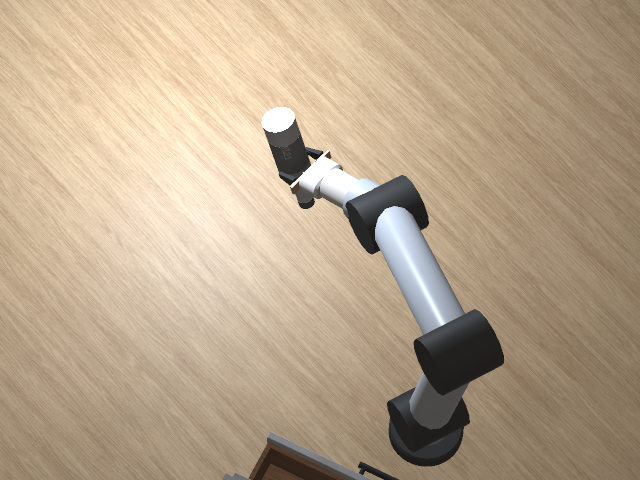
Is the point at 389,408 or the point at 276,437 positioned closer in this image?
the point at 276,437

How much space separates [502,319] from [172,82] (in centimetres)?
79.6

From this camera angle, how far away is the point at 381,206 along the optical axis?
14.251ft

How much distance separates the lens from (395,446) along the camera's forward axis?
4.484 meters

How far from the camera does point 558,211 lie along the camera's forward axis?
15.494 ft

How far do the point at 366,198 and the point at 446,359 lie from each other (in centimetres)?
45.3

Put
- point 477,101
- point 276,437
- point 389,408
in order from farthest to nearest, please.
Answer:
1. point 477,101
2. point 389,408
3. point 276,437

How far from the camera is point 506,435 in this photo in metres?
4.523

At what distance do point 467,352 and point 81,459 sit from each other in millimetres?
843

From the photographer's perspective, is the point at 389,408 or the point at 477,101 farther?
the point at 477,101

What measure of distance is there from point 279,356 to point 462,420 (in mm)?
382

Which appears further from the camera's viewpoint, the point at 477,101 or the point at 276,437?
the point at 477,101

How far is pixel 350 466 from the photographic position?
4.493m

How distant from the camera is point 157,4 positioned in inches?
193.31

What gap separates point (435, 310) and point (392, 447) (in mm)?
486

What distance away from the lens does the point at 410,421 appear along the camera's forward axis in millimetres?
4378

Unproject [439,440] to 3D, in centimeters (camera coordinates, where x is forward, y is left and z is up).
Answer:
(447.1, -21.3, -35.8)

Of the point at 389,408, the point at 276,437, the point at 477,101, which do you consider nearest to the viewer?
the point at 276,437

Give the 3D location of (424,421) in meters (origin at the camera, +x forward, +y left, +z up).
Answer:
(4.354, -0.182, -0.315)

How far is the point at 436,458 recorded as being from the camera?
14.653 ft

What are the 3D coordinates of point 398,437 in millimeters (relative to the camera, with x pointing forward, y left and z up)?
(4481, -140, -353)

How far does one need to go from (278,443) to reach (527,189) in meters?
0.909

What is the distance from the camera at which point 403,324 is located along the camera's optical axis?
181.75 inches
